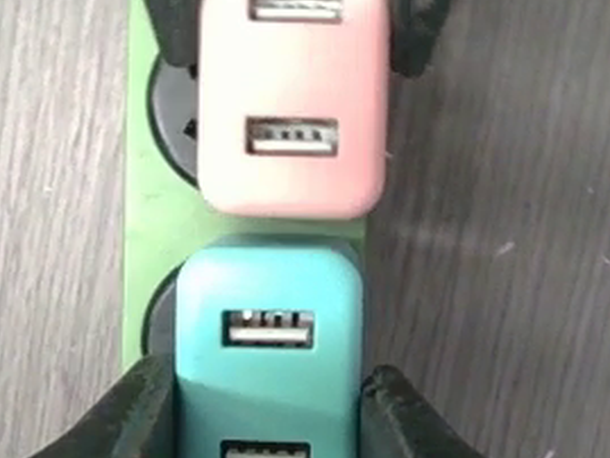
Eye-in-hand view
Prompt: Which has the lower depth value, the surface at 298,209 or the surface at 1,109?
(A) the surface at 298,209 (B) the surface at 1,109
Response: A

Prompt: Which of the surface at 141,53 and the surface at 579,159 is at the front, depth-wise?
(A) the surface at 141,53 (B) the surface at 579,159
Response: A

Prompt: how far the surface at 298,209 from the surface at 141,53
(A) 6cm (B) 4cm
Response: A

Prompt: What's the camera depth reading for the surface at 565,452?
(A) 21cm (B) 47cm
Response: A

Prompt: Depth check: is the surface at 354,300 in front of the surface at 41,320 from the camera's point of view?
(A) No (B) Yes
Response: B

